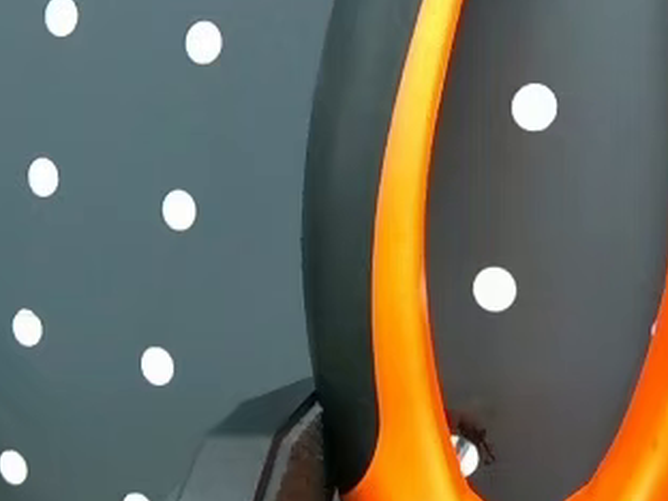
Which lies at a shorter distance from the camera: the spot at pixel <527, 80> or the spot at pixel <52, 262>? Reply in plain English.
Answer:
The spot at pixel <527, 80> is closest.
i need the depth for the spot at pixel <420, 339>
Answer in cm. Reply in plain English.
Answer:
The depth is 8.5 centimeters.
How much is the distance from the spot at pixel <52, 262> to the spot at pixel <112, 95> in cm? Reply in plain English.
Answer:
Looks like 2.9 centimeters.
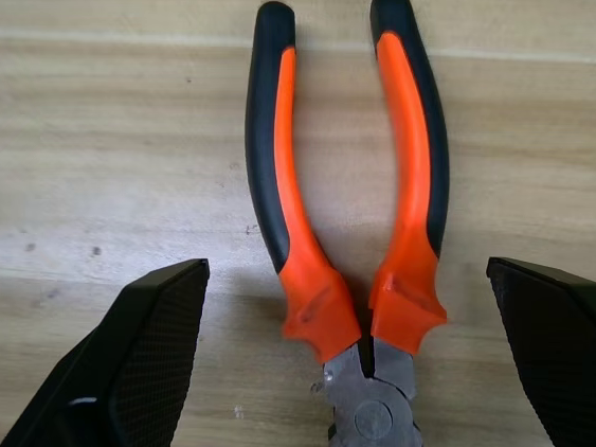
i need the depth for the spot at pixel <463, 338>
Answer in cm. Reply in plain English.
Answer:
The depth is 11.8 centimeters.
How much is the distance from the spot at pixel <463, 338> to the spot at pixel <169, 190> in cm? Reply in plain English.
Answer:
Looks like 9.8 centimeters.
